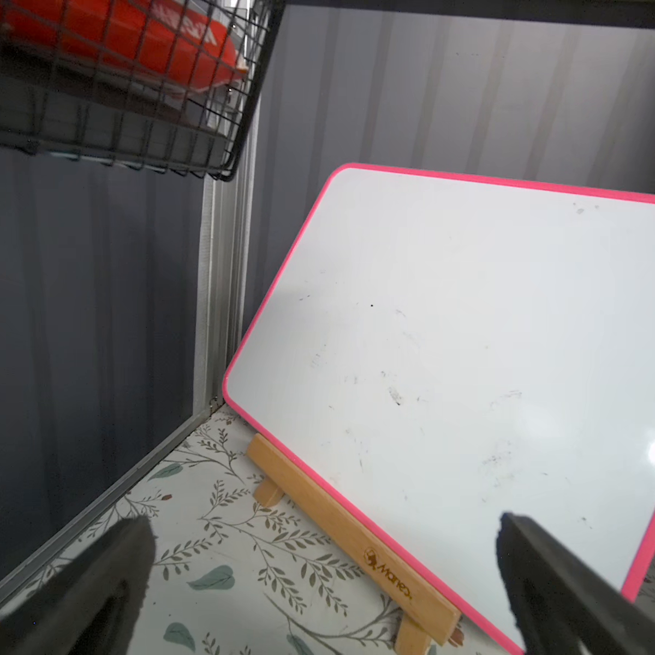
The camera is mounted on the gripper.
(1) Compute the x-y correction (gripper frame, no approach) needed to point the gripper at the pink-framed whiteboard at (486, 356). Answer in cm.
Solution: Move the gripper 12.0 cm to the right and 4.9 cm down.
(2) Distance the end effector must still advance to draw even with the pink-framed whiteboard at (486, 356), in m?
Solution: Looks like 0.164 m.
